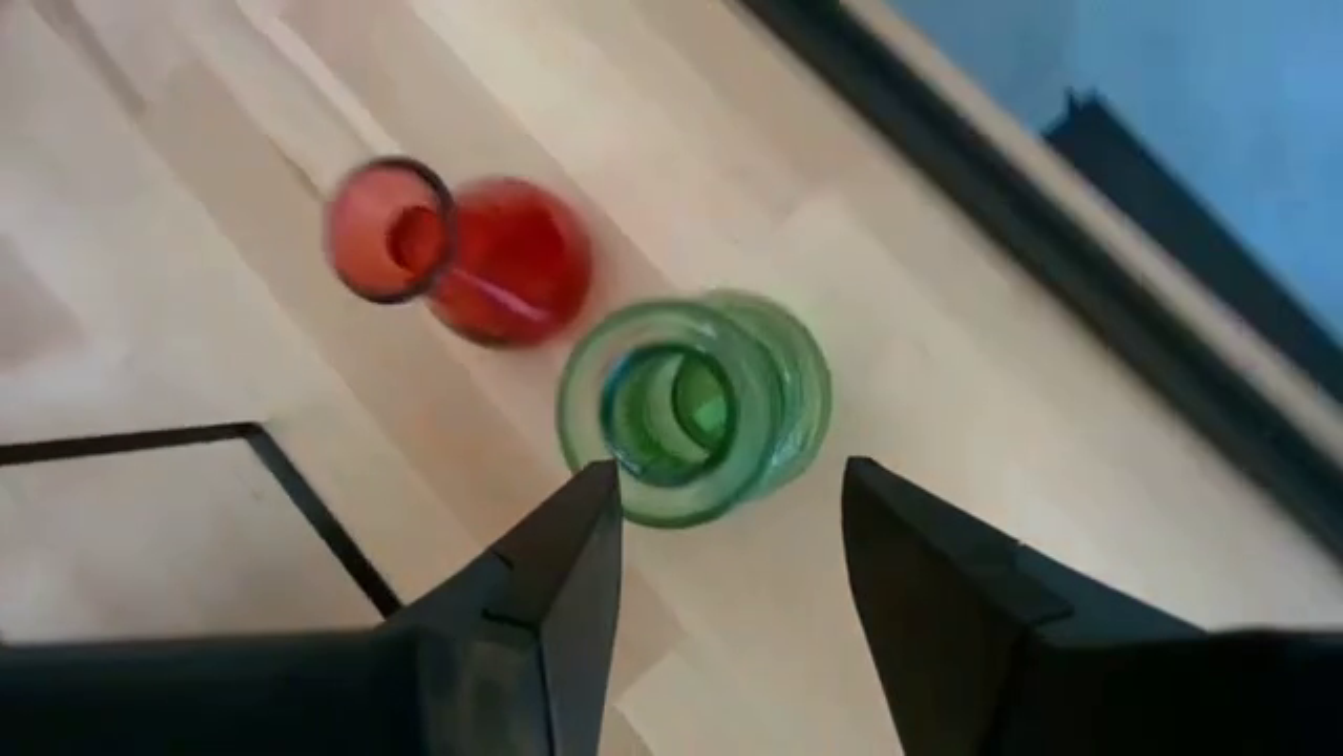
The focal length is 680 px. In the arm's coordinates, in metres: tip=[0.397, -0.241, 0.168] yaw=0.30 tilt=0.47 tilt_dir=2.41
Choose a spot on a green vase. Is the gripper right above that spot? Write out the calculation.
Green vase: at (725, 448)
Going straight down, the gripper lands at: (766, 464)
Error right in the image ≈ -0.008 m
Error up in the image ≈ 0.004 m
Image right, in the arm's axes = (cos(yaw), sin(yaw)) = (cos(0.30), sin(0.30)) = (0.955, 0.296)
Image up, in the arm's axes = (-sin(yaw), cos(yaw)) = (-0.296, 0.955)
Move = error right * image right + error up * image up = -0.008 * (0.955, 0.296) + 0.004 * (-0.296, 0.955) = (-0.009, 0.001) m
New position = tip + move = (0.397, -0.241) + (-0.009, 0.001) = (0.388, -0.240) m
Distance to move = sqrt((-0.009)^2 + 0.001^2) = 0.009 m
Lined up (within 0.02 m)? 0.009 < 0.02, so yes
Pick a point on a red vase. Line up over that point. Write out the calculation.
Red vase: at (441, 232)
Going straight down, the gripper lands at: (766, 464)
Error right in the image ≈ -0.099 m
Error up in the image ≈ 0.065 m
Image right, in the arm's axes = (cos(yaw), sin(yaw)) = (cos(0.30), sin(0.30)) = (0.955, 0.296)
Image up, in the arm's axes = (-sin(yaw), cos(yaw)) = (-0.296, 0.955)
Move = error right * image right + error up * image up = -0.099 * (0.955, 0.296) + 0.065 * (-0.296, 0.955) = (-0.114, 0.033) m
New position = tip + move = (0.397, -0.241) + (-0.114, 0.033) = (0.283, -0.208) m
Distance to move = sqrt((-0.114)^2 + 0.033^2) = 0.119 m
Already lined up (within 0.02 m)? 0.119 >= 0.02, so no
